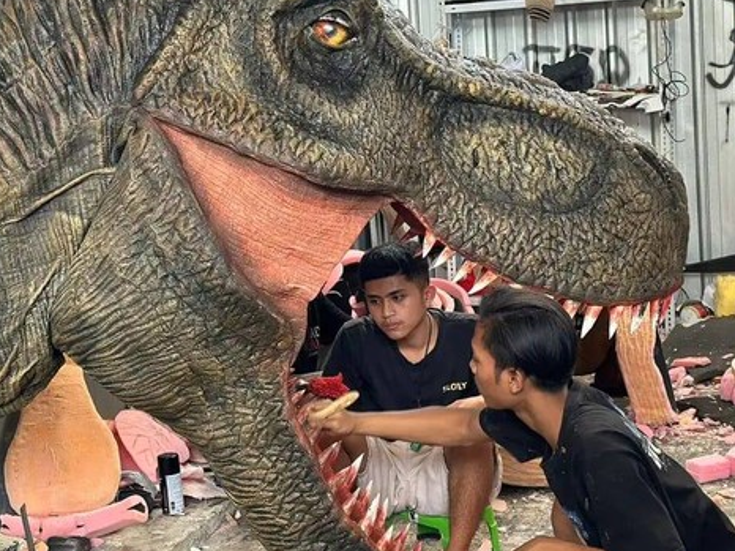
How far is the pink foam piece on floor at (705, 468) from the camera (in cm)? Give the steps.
Edges: (687, 471), (730, 462)
Actual size: about 18.9 cm
Apparent size = sqrt((730 - 687)^2 + (471 - 462)^2) = 44 px
Focal length: about 1190 px
Distance = focal length * actual size / apparent size = 1190 * 18.9 / 44 = 511.2 cm
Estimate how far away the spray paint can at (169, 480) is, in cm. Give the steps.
Edges: (167, 452), (173, 515)
Actual size: about 25.9 cm
Apparent size = sqrt((173 - 167)^2 + (515 - 452)^2) = 63 px
Distance = focal length * actual size / apparent size = 1190 * 25.9 / 63 = 489.2 cm
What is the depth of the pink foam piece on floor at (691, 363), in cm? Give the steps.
Edges: (671, 365), (710, 360)
Actual size: about 23.9 cm
Apparent size = sqrt((710 - 671)^2 + (365 - 360)^2) = 39 px
Distance = focal length * actual size / apparent size = 1190 * 23.9 / 39 = 729.3 cm
